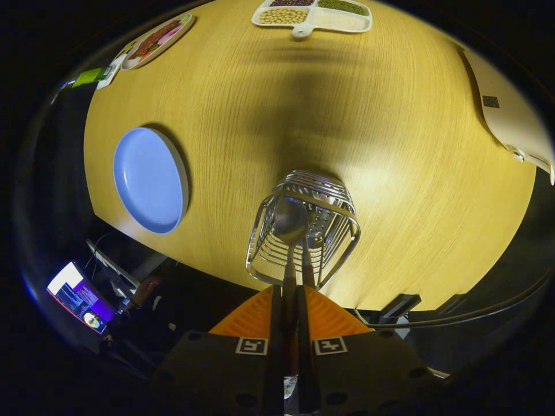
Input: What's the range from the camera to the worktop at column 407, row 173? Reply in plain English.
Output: The camera is 17.2cm from the worktop at column 407, row 173.
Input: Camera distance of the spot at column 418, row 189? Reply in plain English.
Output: 17.5cm.
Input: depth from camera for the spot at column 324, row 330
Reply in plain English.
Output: Around 7.4cm.
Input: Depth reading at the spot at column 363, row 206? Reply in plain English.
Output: I'd say 21.2cm.
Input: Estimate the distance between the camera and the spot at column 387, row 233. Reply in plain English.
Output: Depth: 21.8cm.
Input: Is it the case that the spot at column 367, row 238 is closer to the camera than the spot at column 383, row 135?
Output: No
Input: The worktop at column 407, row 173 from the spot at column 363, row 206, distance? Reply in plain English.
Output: I'd say 7.1cm.
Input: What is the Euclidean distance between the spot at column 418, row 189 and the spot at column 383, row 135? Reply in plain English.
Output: Somewhere around 8.3cm.
